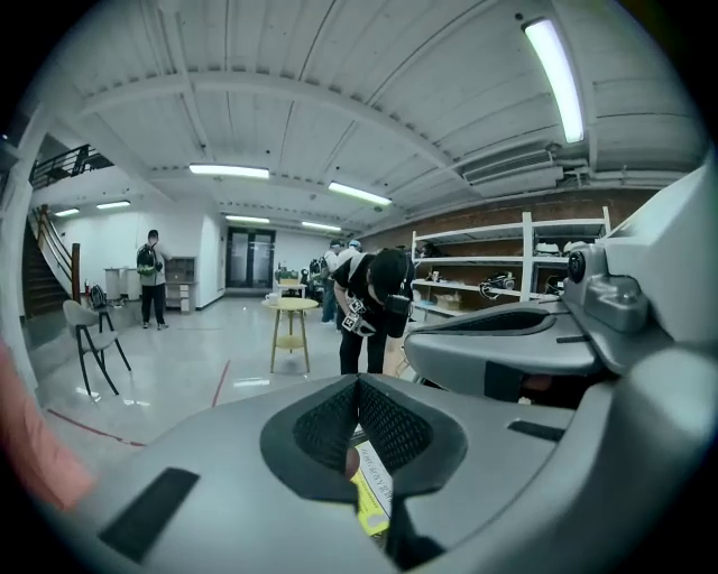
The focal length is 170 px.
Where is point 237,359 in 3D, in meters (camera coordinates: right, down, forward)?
(-1.448, 0.835, 1.683)

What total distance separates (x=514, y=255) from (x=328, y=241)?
5721 millimetres

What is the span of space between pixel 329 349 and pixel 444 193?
3.718 m

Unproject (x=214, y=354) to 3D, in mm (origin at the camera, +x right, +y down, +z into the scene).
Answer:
(-1792, 817, 1657)

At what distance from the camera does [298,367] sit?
1.758 meters

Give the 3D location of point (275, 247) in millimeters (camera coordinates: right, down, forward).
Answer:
(-2941, -1491, 5530)

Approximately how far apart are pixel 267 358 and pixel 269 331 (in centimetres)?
97.8

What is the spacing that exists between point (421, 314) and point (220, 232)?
21.321 feet

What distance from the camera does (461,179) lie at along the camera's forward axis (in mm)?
2171

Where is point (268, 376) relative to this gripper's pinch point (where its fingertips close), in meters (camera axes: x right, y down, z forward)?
(-0.929, 0.835, 1.394)

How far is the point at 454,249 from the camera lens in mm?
3072

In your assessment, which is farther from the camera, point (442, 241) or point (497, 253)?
point (442, 241)

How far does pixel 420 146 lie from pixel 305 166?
1.958 metres

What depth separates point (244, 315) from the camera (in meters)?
3.383

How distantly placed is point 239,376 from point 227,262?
548.5cm

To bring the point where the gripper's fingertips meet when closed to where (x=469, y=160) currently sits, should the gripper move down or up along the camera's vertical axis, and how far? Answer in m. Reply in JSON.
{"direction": "up", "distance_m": 1.823}

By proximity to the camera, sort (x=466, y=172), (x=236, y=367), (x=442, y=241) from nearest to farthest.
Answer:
(x=236, y=367) < (x=466, y=172) < (x=442, y=241)

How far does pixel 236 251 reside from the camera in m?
5.214

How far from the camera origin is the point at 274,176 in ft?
9.019

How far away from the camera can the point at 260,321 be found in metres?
3.176

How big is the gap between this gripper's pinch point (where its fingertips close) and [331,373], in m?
1.840

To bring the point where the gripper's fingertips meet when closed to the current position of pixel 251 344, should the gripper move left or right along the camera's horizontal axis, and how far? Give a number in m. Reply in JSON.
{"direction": "left", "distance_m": 1.533}

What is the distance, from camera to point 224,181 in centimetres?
270.3

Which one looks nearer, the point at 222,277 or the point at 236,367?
the point at 236,367

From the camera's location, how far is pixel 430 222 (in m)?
3.710

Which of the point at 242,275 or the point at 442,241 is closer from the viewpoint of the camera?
the point at 442,241

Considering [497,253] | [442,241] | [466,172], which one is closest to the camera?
[466,172]
